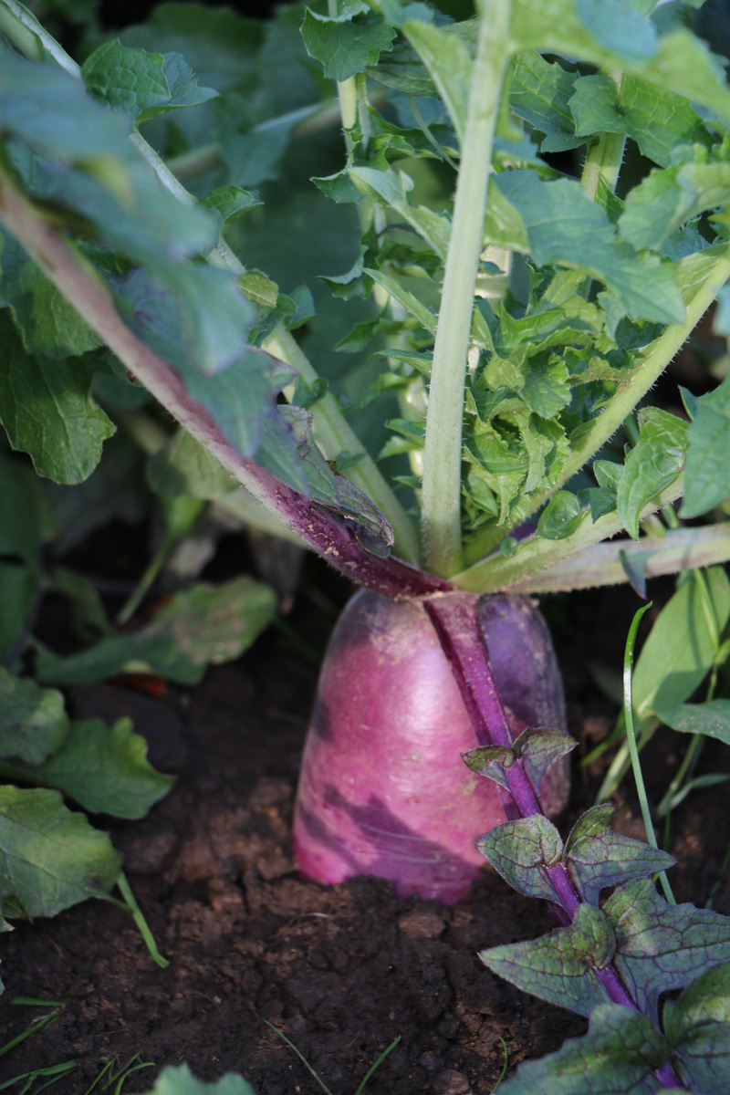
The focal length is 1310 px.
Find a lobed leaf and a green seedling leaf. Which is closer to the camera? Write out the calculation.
Lobed leaf: pixel (560, 962), depth ~ 29.8 cm
Green seedling leaf: pixel (176, 636), depth ~ 47.1 cm
Depths: 29.8 < 47.1
Closer to the camera: lobed leaf
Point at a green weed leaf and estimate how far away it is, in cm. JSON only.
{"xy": [105, 770], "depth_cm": 38.6}
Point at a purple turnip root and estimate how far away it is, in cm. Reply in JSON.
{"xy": [413, 745], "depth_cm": 36.6}
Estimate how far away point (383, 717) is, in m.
0.370
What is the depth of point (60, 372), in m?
0.343
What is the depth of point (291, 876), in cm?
39.4
